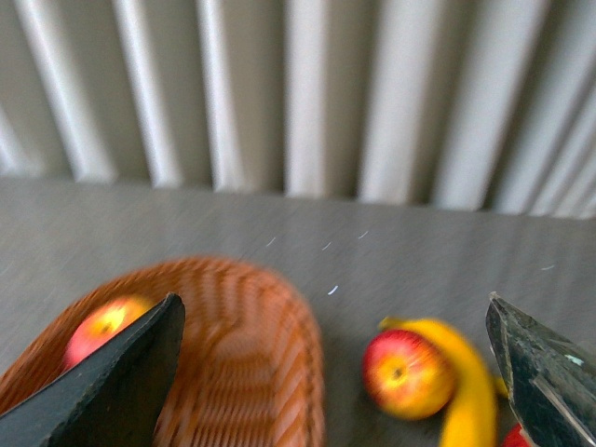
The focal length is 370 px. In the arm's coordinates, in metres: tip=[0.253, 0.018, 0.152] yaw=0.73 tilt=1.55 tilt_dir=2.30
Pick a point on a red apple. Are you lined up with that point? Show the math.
Red apple: at (408, 376)
Where the gripper would land if it went straight down: below the picture
Offset right in the picture ≈ 0.086 m
Offset up in the picture ≈ 0.113 m
Picture right, in the arm's axes = (cos(yaw), sin(yaw)) = (cos(0.73), sin(0.73)) = (0.745, 0.667)
Picture up, in the arm's axes = (-sin(yaw), cos(yaw)) = (-0.667, 0.745)
Move = offset right × picture right + offset up × picture up = 0.086 × (0.745, 0.667) + 0.113 × (-0.667, 0.745) = (-0.011, 0.142) m
New position = tip + move = (0.253, 0.018) + (-0.011, 0.142) = (0.242, 0.160) m
Distance to move = √((-0.011)² + 0.142²) = 0.142 m
Lined up (within 0.02 m)? 0.142 ≥ 0.02, so no
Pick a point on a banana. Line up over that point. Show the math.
Banana: at (470, 414)
Where the gripper would land if it went straight down: below the picture
Offset right in the picture ≈ 0.132 m
Offset up in the picture ≈ 0.092 m
Picture right, in the arm's axes = (cos(yaw), sin(yaw)) = (cos(0.73), sin(0.73)) = (0.745, 0.667)
Picture up, in the arm's axes = (-sin(yaw), cos(yaw)) = (-0.667, 0.745)
Move = offset right × picture right + offset up × picture up = 0.132 × (0.745, 0.667) + 0.092 × (-0.667, 0.745) = (0.037, 0.157) m
New position = tip + move = (0.253, 0.018) + (0.037, 0.157) = (0.290, 0.175) m
Distance to move = √(0.037² + 0.157²) = 0.161 m
Already lined up (within 0.02 m)? 0.161 ≥ 0.02, so no
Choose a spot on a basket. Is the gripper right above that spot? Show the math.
Basket: at (247, 388)
Where the gripper would land if it went straight down: below the picture
Offset right in the picture ≈ -0.041 m
Offset up in the picture ≈ 0.120 m
Picture right, in the arm's axes = (cos(yaw), sin(yaw)) = (cos(0.73), sin(0.73)) = (0.745, 0.667)
Picture up, in the arm's axes = (-sin(yaw), cos(yaw)) = (-0.667, 0.745)
Move = offset right × picture right + offset up × picture up = -0.041 × (0.745, 0.667) + 0.120 × (-0.667, 0.745) = (-0.111, 0.062) m
New position = tip + move = (0.253, 0.018) + (-0.111, 0.062) = (0.142, 0.080) m
Distance to move = √((-0.111)² + 0.062²) = 0.127 m
Lined up (within 0.02 m)? 0.127 ≥ 0.02, so no
